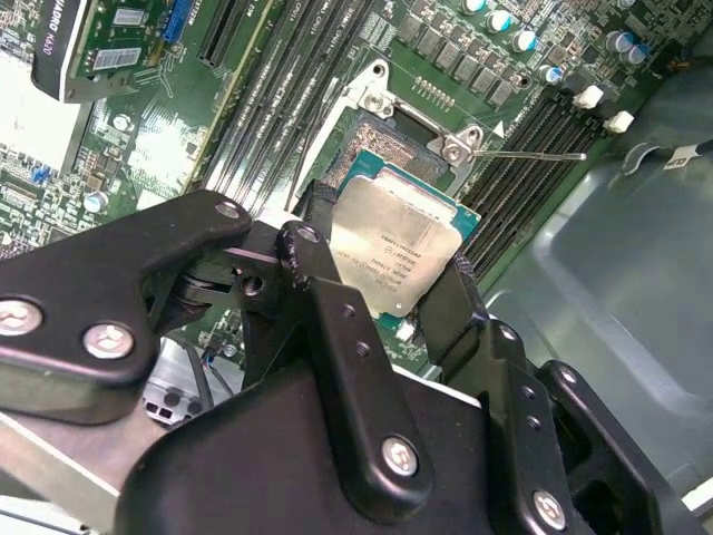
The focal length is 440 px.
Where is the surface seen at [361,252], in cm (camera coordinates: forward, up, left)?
(14.6, 0.4, -0.2)

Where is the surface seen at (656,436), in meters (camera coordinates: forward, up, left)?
(0.139, -0.055, -0.096)

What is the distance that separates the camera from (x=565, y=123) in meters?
0.215

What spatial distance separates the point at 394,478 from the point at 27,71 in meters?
0.233

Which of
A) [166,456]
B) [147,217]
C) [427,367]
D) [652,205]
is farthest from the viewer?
[427,367]

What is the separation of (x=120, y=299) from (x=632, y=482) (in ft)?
0.349

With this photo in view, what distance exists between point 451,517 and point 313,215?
0.312 feet

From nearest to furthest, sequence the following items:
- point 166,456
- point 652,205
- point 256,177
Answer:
point 166,456 → point 652,205 → point 256,177

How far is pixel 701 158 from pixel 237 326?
0.797 ft

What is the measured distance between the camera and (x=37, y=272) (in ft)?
0.216

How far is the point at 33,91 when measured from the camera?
0.645ft

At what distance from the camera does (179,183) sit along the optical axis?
8.92 inches

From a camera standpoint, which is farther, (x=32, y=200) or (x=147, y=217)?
(x=32, y=200)

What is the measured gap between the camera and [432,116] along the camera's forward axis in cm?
21.4

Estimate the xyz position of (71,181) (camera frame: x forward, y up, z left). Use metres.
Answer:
(0.224, 0.043, 0.145)

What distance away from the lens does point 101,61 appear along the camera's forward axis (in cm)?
14.8

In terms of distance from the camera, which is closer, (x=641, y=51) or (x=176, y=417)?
(x=641, y=51)

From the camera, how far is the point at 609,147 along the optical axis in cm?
22.2

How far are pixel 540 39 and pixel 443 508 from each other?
0.207m

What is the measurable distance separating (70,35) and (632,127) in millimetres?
239

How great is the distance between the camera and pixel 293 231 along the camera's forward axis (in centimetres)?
11.5

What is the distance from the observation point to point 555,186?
0.230m

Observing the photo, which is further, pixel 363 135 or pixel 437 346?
pixel 363 135
